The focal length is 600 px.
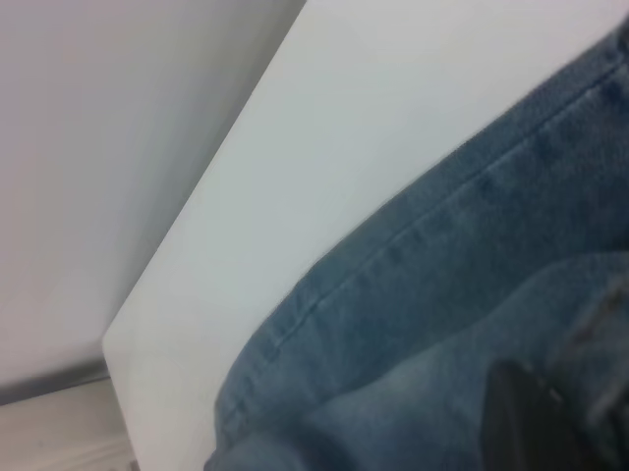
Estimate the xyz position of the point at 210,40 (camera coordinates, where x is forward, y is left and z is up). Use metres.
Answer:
(0.398, 0.065, 0.133)

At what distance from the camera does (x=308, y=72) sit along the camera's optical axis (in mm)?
373

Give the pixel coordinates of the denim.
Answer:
(442, 295)

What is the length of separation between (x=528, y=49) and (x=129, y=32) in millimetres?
235

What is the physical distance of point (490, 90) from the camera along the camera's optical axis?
0.268 metres

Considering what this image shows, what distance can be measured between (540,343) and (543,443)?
0.388ft

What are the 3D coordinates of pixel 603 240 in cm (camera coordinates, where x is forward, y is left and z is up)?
(19.6, -9.6, 0.0)

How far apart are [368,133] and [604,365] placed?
0.189 meters

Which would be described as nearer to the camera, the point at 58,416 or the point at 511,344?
the point at 511,344

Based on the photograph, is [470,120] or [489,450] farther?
[470,120]

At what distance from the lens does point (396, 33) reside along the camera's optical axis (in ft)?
0.996

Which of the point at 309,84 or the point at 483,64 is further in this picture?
the point at 309,84

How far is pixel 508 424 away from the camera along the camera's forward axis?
10.4 centimetres

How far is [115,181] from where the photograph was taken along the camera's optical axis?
48.9cm

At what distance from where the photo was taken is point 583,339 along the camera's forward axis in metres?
0.193

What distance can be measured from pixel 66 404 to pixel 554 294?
0.793m

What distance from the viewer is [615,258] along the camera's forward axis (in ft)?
0.616

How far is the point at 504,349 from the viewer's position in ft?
0.690
